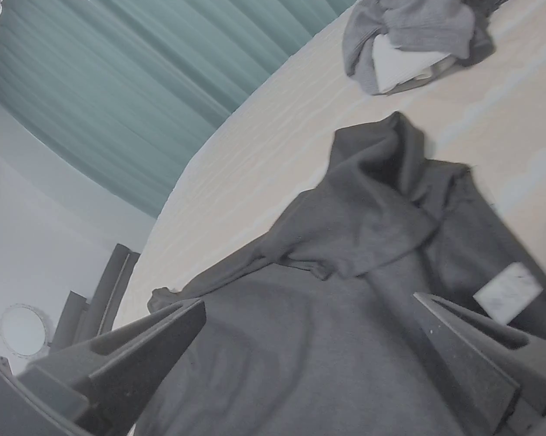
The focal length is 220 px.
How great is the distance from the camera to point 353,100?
289 mm

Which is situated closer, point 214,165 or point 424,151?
point 424,151

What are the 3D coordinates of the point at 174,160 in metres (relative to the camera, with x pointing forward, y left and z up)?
(1.871, 0.873, 0.481)

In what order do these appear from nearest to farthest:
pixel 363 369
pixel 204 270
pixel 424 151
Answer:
pixel 363 369, pixel 424 151, pixel 204 270

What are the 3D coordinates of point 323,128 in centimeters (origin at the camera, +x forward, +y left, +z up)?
(31.4, -7.4, 13.4)

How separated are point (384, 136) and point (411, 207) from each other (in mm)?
56

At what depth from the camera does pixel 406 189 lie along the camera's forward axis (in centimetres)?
14.2

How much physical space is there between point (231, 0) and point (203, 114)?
2.608 ft

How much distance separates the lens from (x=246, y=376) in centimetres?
19.3

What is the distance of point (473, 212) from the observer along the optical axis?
0.354ft

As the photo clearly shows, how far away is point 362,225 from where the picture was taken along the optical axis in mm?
144

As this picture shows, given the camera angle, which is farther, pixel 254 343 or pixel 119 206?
pixel 119 206

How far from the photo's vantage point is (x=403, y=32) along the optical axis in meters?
0.16

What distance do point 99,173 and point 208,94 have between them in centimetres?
156.2

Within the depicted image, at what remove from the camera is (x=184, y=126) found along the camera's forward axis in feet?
5.24

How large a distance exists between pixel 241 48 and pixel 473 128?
1.45 meters

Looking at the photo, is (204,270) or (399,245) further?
(204,270)

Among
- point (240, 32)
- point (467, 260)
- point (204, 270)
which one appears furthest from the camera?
point (240, 32)

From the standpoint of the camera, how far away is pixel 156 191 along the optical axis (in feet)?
7.18

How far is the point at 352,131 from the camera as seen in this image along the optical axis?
6.51 inches

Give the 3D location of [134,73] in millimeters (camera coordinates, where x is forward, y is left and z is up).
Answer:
(1277, 1017, 981)

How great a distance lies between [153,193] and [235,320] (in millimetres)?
2337

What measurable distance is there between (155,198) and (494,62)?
8.613 ft
